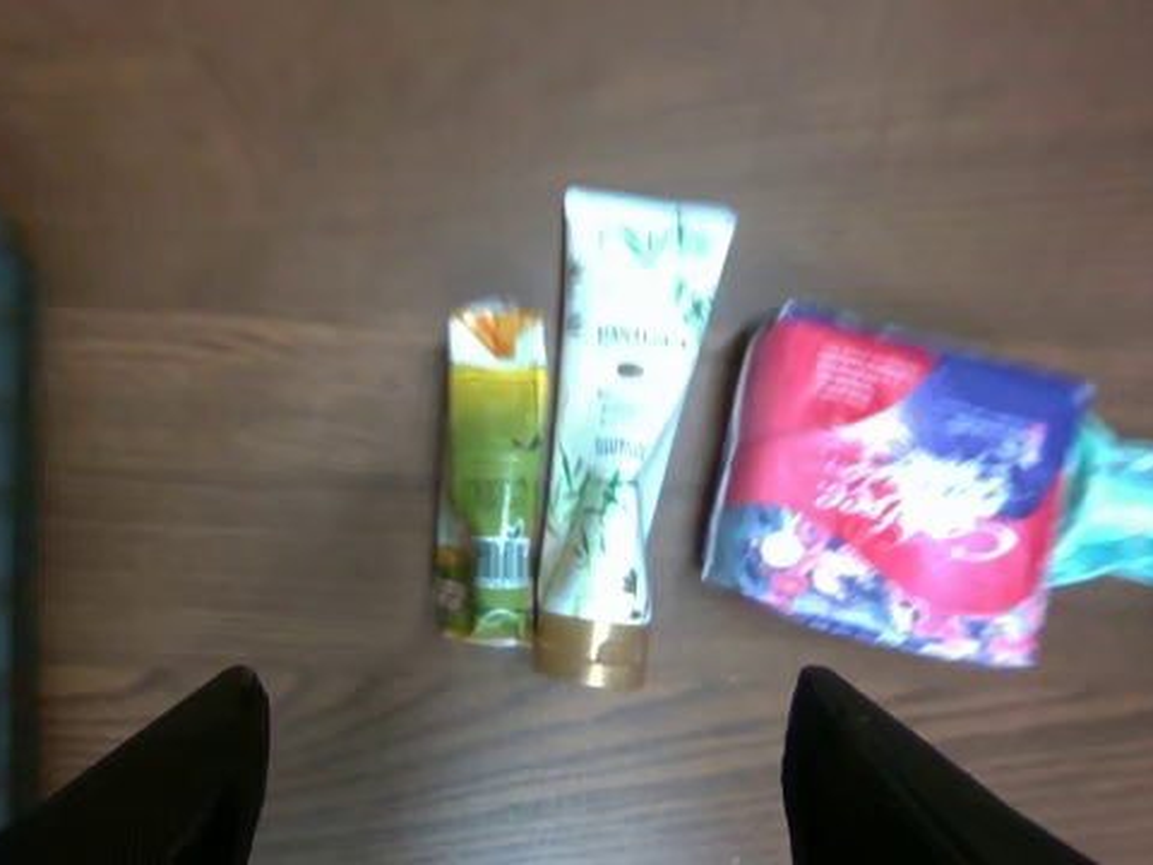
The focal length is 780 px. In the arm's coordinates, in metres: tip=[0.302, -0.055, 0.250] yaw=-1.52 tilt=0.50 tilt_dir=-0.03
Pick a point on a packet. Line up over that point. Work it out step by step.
Packet: at (889, 491)
Going straight down, the gripper lands at: (485, 548)
Offset right in the picture ≈ 0.157 m
Offset up in the picture ≈ 0.021 m
Picture right, in the arm's axes = (cos(yaw), sin(yaw)) = (cos(-1.52), sin(-1.52)) = (0.051, -0.999)
Picture up, in the arm's axes = (-sin(yaw), cos(yaw)) = (0.999, 0.051)
Move = offset right · picture right + offset up · picture up = 0.157 · (0.051, -0.999) + 0.021 · (0.999, 0.051) = (0.029, -0.156) m
Target = tip + move = (0.302, -0.055) + (0.029, -0.156) = (0.331, -0.211) m
Length of the move = √(0.029² + (-0.156)²) = 0.159 m
Lined up before the move (within 0.02 m)? 0.159 ≥ 0.02, so no
